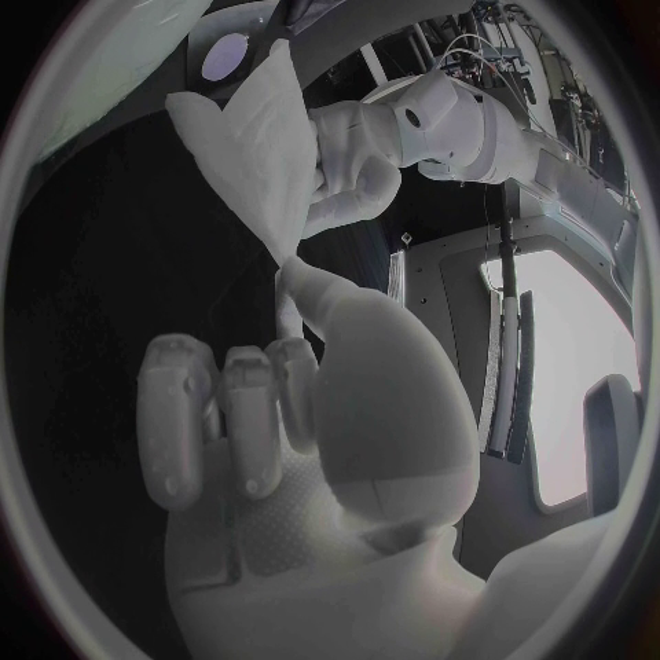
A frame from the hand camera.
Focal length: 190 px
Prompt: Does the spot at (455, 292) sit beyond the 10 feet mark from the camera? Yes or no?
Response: no

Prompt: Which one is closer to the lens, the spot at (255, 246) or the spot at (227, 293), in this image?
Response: the spot at (227, 293)

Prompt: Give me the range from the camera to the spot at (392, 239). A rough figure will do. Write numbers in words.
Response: eight feet

